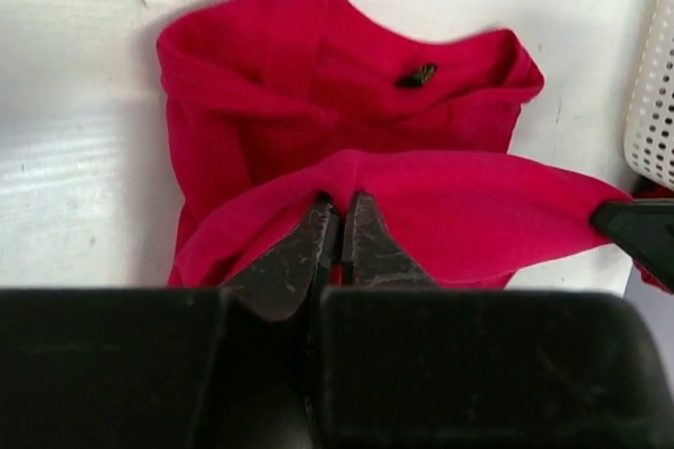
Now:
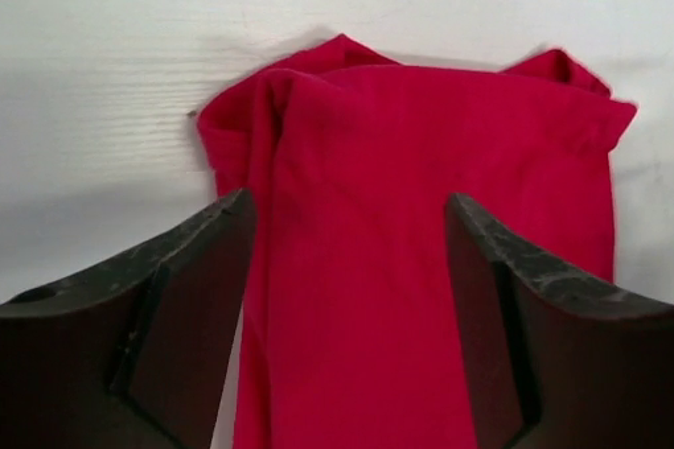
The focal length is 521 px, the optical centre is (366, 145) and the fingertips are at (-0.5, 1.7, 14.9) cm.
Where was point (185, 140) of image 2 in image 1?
[121, 14]
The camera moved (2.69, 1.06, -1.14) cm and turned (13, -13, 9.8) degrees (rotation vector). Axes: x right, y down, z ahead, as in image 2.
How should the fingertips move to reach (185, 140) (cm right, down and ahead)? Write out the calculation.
Match in image 1: (121, 14)
Lens distortion: small
Without the rotation = (121, 14) rotated by (-13, 13, -9.8) degrees = (250, 170)
Disparity in x = 250 - 185 = 65 px
Pixels from centre = 250 - 366 = -116 px
Depth = (focal length · move right - pixels from centre · move ahead) / disparity = (521 · 2.69 - (-116) · (-1.14)) / 65 = (1401.49 - 132.24) / 65 = 1269.25 / 65 = 19.5 cm
Right of the camera = (x - centre x) · depth / focal length = (185 - 366) · 19.5 / 521 = -6.8 cm
Down from the camera = (y - centre y) · depth / focal length = (140 - 145) · 19.5 / 521 = -0.2 cm
From the fingertips = (right, down, depth) - fingertips = (-6.8, -0.2, 19.5) - (-0.5, 1.7, 14.9) = (-6.3, -1.9, 4.6) cm
Between the fingers? no
